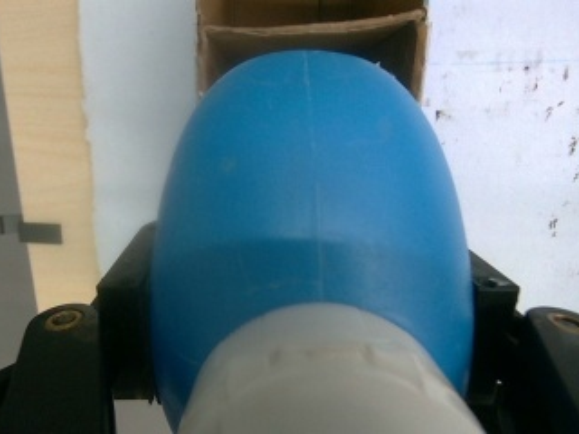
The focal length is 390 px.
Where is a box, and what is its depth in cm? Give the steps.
Location: (371, 29)
Endpoints: (198, 49), (426, 49)
Span in pixels = 426 − 198 = 228 px
Physical span ≈ 10.0 cm
Depth = focal length × physical span / span in pixels = 390 × 10.0 / 228 = 17.1 cm
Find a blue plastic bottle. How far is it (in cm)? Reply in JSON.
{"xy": [310, 216], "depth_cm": 6.7}
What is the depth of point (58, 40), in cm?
34.9
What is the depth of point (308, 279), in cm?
6.4
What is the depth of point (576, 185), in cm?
33.7
